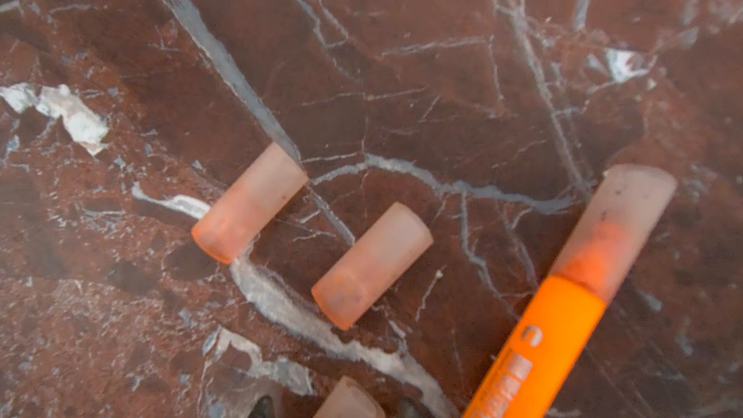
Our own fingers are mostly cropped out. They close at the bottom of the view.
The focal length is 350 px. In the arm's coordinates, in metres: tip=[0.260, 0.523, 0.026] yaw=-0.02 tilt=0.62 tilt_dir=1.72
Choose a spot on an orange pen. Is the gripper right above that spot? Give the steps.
Orange pen: pixel (524, 380)
Where the gripper would land: (328, 407)
Gap right in the picture ≈ 0.051 m
Gap up in the picture ≈ 0.010 m
Picture right, in the arm's axes = (cos(yaw), sin(yaw)) = (cos(-0.02), sin(-0.02)) = (1.000, -0.020)
Picture up, in the arm's axes = (-sin(yaw), cos(yaw)) = (0.020, 1.000)
Move = gap right * picture right + gap up * picture up = 0.051 * (1.000, -0.020) + 0.010 * (0.020, 1.000) = (0.051, 0.009) m
Goal = tip + move = (0.260, 0.523) + (0.051, 0.009) = (0.311, 0.532) m
Distance to move = sqrt(0.051^2 + 0.009^2) = 0.052 m
Lined up (within 0.02 m)? 0.052 >= 0.02, so no
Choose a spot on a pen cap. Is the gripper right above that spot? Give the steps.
Pen cap: pixel (630, 199)
Where the gripper would land: (328, 407)
Gap right in the picture ≈ 0.085 m
Gap up in the picture ≈ 0.054 m
Picture right, in the arm's axes = (cos(yaw), sin(yaw)) = (cos(-0.02), sin(-0.02)) = (1.000, -0.020)
Picture up, in the arm's axes = (-sin(yaw), cos(yaw)) = (0.020, 1.000)
Move = gap right * picture right + gap up * picture up = 0.085 * (1.000, -0.020) + 0.054 * (0.020, 1.000) = (0.086, 0.052) m
Goal = tip + move = (0.260, 0.523) + (0.086, 0.052) = (0.346, 0.575) m
Distance to move = sqrt(0.086^2 + 0.052^2) = 0.100 m
Lined up (within 0.02 m)? 0.100 >= 0.02, so no
